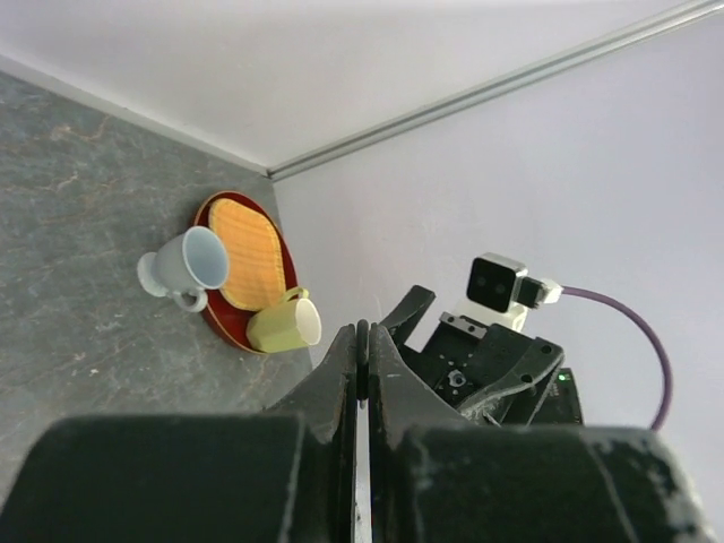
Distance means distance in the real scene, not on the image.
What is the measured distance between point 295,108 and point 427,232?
0.355 meters

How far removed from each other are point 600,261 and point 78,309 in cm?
82.1

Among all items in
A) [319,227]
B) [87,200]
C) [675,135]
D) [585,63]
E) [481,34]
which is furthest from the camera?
[319,227]

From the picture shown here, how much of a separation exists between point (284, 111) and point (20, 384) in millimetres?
577

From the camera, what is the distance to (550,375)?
12.54 inches

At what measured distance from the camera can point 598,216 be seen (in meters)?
0.814

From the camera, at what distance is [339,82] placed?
0.751 metres

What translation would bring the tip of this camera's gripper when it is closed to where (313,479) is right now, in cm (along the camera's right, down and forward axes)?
(-0.4, 0.3, -10.4)

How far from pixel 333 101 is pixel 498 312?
1.900 feet

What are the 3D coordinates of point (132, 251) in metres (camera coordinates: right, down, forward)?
(-0.320, -0.029, 0.599)

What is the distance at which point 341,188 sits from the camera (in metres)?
0.993

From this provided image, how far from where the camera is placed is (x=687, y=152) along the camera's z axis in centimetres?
77.0

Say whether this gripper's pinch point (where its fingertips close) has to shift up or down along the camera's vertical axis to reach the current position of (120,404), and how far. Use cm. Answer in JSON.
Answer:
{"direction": "down", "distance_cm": 13.8}

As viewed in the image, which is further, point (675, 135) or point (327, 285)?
point (327, 285)

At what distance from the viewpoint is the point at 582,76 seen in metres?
0.831

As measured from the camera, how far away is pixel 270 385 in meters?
0.809

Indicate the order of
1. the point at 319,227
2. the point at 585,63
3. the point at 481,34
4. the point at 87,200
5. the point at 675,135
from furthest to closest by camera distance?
the point at 319,227, the point at 585,63, the point at 675,135, the point at 481,34, the point at 87,200

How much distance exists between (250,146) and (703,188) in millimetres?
835

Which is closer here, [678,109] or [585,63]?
[678,109]

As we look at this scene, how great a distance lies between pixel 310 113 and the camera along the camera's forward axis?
0.828m

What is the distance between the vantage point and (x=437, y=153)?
92.3 centimetres

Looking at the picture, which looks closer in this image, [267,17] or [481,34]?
[267,17]

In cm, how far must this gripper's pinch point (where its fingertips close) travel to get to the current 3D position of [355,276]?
82.6

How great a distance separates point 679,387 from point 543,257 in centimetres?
31.8

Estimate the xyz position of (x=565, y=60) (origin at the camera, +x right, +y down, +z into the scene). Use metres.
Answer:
(0.373, -0.404, 0.834)

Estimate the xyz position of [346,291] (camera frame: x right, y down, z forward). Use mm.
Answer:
(-48, 40, 980)

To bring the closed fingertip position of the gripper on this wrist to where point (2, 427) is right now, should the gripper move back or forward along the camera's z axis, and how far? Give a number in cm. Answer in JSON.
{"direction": "forward", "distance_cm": 26.1}
